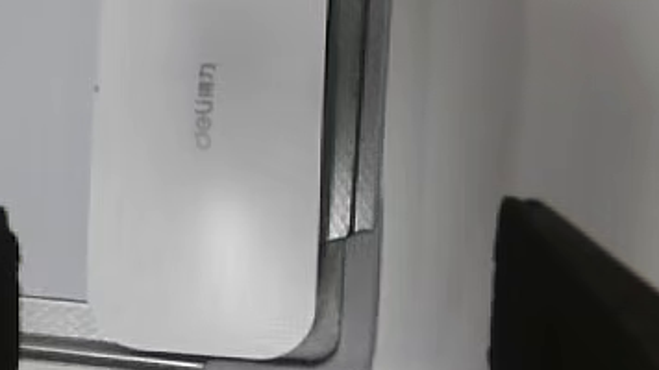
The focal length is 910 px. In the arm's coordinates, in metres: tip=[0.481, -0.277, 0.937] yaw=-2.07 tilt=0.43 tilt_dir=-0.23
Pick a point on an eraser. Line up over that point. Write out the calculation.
Eraser: pixel (208, 110)
Where the gripper would land: (296, 165)
Error right in the image: about -0.024 m
Error up in the image: about 0.014 m
Image right, in the arm's axes = (cos(yaw), sin(yaw)) = (cos(-2.07), sin(-2.07)) = (-0.479, -0.878)
Image up, in the arm's axes = (-sin(yaw), cos(yaw)) = (0.878, -0.479)
Move = error right * image right + error up * image up = -0.024 * (-0.479, -0.878) + 0.014 * (0.878, -0.479) = (0.024, 0.014) m
Goal = tip + move = (0.481, -0.277) + (0.024, 0.014) = (0.505, -0.263) m
Length of the move = sqrt(0.024^2 + 0.014^2) = 0.028 m
Lined up before the move (within 0.02 m)? 0.028 >= 0.02, so no
